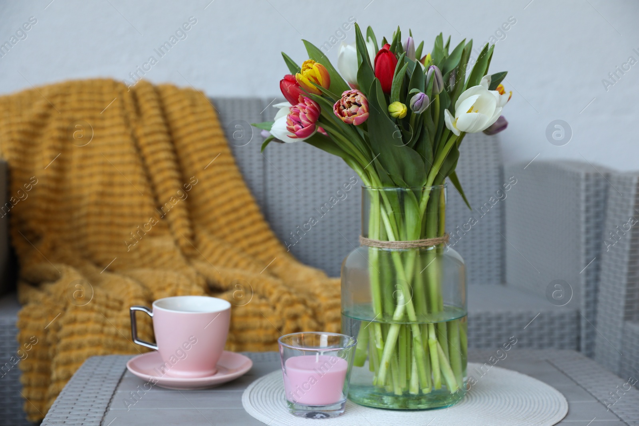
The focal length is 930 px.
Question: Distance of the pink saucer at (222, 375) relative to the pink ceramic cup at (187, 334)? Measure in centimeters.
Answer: approximately 7.0 cm

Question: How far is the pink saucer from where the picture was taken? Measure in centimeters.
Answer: approximately 115.6 cm

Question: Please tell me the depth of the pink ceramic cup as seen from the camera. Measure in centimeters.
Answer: approximately 113.7 cm

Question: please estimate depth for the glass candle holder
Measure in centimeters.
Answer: approximately 102.5 cm

